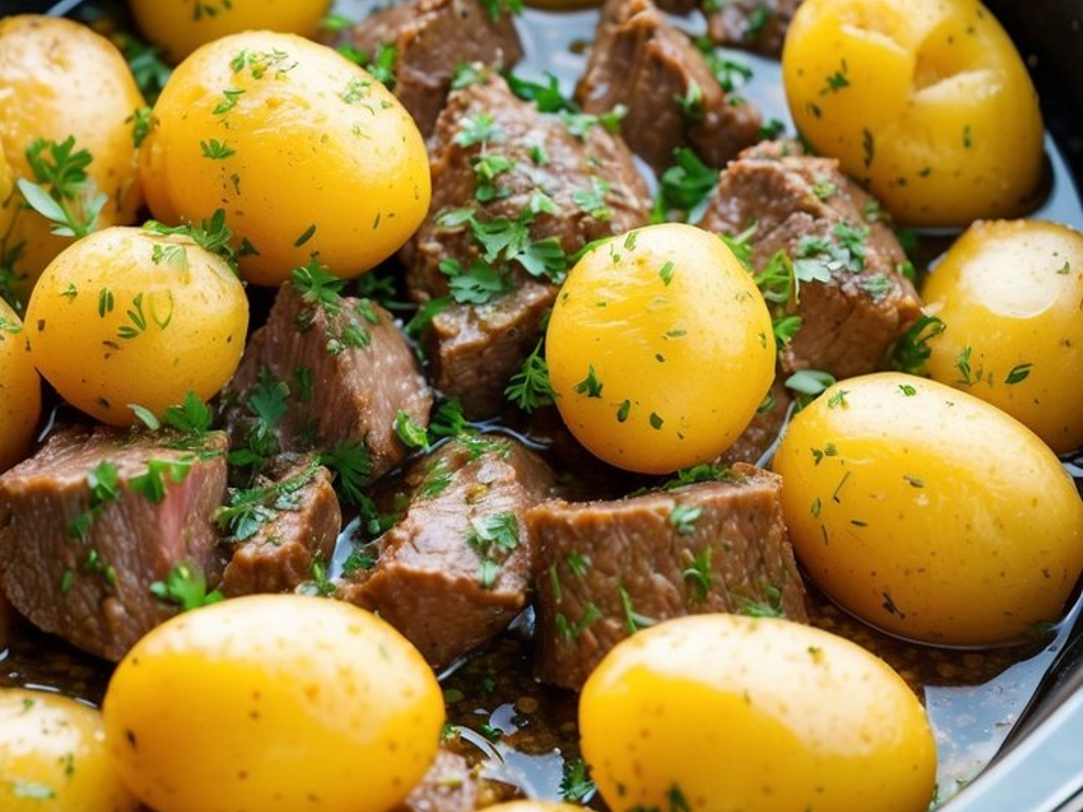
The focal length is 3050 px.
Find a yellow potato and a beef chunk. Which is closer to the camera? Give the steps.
Yellow potato: pixel (756, 746), depth ≈ 48.2 cm
Beef chunk: pixel (511, 226), depth ≈ 58.1 cm
Compare the depths: 48.2 < 58.1
Closer: yellow potato
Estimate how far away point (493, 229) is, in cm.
58.2
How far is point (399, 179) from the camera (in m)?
0.564
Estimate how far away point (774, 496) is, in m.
0.532
